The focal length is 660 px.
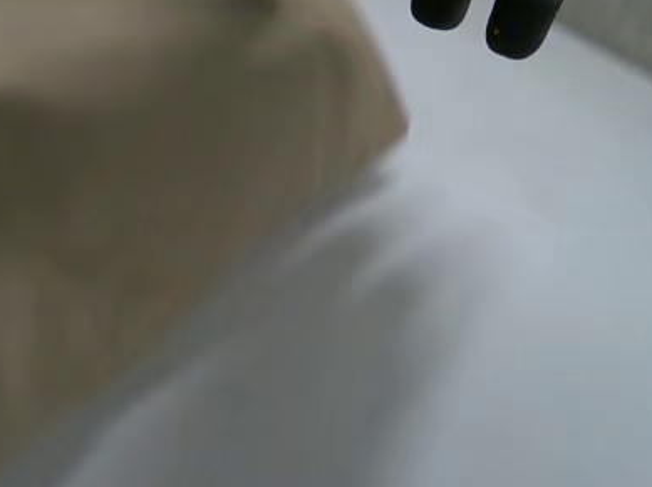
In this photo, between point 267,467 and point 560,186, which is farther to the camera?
point 560,186

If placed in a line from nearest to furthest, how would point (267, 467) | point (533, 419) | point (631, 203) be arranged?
point (267, 467), point (533, 419), point (631, 203)

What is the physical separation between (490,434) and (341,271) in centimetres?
6.8

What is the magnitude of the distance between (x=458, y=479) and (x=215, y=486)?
0.07 meters

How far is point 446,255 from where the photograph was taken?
0.863ft

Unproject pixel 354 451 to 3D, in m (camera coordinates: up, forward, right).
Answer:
(-0.055, 0.181, 0.007)

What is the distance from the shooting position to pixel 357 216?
25.6cm

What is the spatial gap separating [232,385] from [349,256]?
0.240 ft

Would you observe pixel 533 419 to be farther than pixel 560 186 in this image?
No

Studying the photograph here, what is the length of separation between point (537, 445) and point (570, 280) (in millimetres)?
95

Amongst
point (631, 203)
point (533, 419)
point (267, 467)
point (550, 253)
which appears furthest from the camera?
point (631, 203)

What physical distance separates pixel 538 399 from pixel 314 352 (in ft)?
0.25

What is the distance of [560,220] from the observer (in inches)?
12.59

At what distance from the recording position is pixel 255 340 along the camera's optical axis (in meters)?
0.20

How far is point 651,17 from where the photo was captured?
57.4 cm

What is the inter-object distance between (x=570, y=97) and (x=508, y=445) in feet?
1.15

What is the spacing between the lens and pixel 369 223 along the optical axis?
0.840ft

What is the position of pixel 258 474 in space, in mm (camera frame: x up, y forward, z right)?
(-57, 165, -17)

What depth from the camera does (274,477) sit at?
16.6cm

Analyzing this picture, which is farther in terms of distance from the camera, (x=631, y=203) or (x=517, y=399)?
(x=631, y=203)

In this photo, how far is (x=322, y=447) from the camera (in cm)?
17.8

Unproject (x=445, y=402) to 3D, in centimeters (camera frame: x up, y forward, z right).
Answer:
(-4.7, 20.7, 3.5)

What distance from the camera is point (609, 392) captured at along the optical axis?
0.781ft
